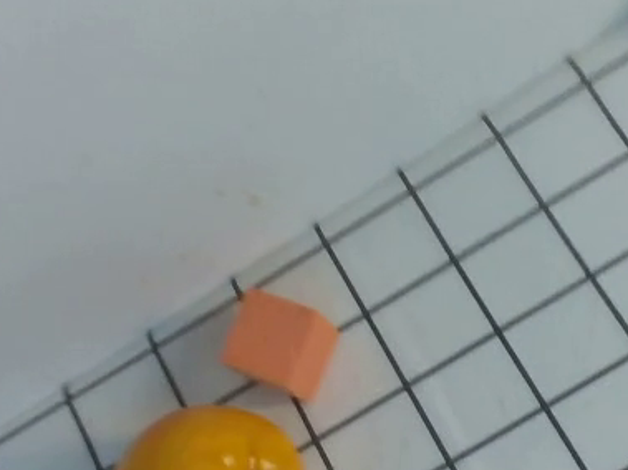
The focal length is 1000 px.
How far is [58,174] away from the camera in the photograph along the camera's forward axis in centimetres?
38.3

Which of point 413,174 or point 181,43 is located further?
point 413,174

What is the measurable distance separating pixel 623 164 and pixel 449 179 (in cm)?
8.8

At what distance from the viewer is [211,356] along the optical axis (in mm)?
524

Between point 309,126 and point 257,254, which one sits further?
point 257,254

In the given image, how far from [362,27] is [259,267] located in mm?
172

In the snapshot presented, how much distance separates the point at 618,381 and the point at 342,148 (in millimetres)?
168

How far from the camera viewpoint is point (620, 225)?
19.19 inches

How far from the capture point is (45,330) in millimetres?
461

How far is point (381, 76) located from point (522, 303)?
13.6 cm

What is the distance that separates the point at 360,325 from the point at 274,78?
157 mm

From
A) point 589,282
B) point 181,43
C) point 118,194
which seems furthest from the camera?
point 589,282

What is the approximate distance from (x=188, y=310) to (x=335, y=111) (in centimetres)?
15.5

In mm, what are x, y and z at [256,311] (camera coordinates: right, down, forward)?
(-28, 37, 485)

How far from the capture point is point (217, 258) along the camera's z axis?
0.484 metres

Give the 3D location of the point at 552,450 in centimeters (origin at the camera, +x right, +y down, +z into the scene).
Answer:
(11.0, 10.0, 45.4)

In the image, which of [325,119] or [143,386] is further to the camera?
[143,386]

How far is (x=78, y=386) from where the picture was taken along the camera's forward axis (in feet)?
1.751

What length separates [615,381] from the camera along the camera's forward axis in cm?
45.8

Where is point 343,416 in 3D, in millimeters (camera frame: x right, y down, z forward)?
(14, 89, 490)

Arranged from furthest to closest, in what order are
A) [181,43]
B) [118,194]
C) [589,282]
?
[589,282] > [118,194] > [181,43]

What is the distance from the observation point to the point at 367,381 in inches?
19.45

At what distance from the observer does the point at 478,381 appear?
1.569 feet
